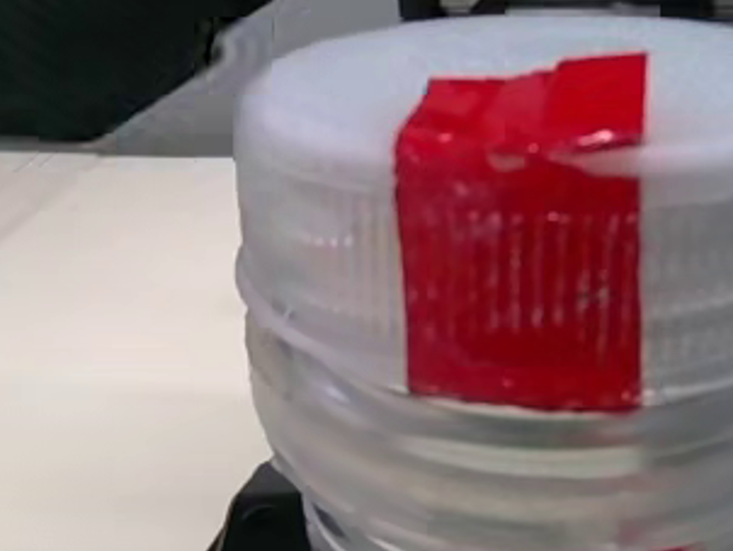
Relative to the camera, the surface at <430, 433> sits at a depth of 5 cm.
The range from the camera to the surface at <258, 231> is 6 cm.
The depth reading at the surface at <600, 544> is 5 cm.
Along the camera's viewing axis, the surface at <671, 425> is 5 cm out.
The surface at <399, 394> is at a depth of 5 cm.
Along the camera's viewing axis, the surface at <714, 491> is 5 cm out.
